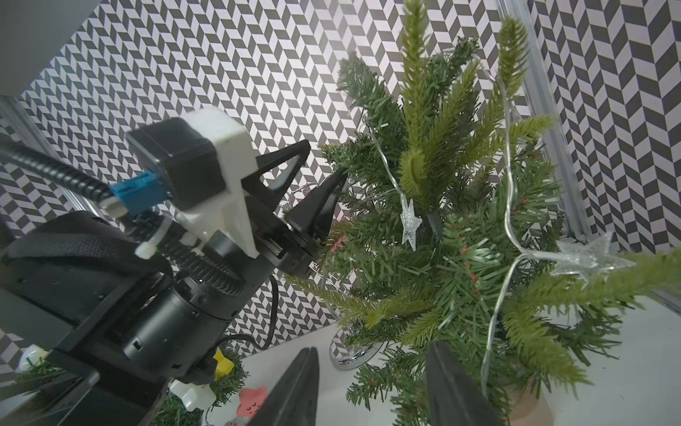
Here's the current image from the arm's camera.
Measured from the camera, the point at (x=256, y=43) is 20.3 in away.
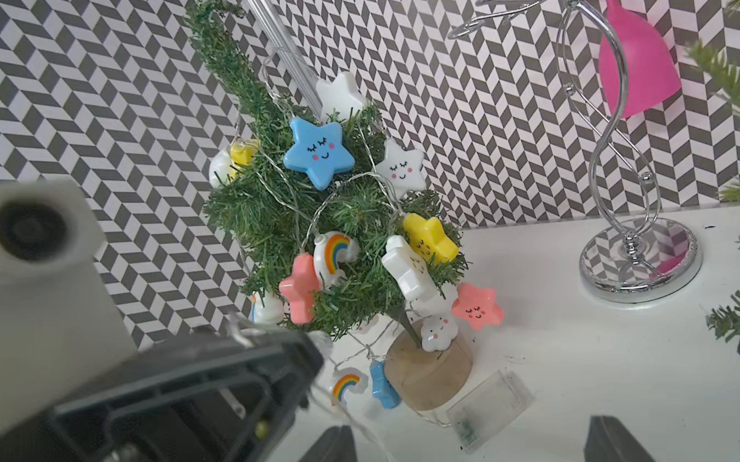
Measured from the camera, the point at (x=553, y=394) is 14.1 in away.
